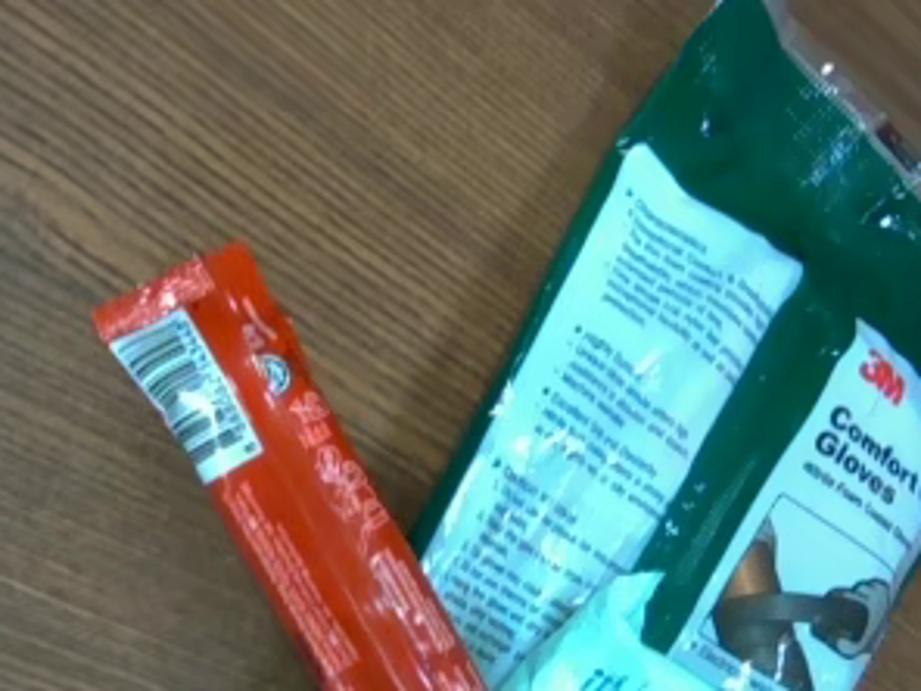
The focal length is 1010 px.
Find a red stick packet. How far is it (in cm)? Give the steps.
Position in the image: (197, 334)
Endpoints: (308, 658), (432, 587)
Size in the image = √((432 - 308)² + (658 - 587)²) = 143 px
True size ≈ 2.7 cm
Distance = focal length × true size / size in the image = 1010 × 2.7 / 143 = 19.1 cm
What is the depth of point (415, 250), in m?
0.213
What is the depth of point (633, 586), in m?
0.223
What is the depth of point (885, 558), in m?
0.248
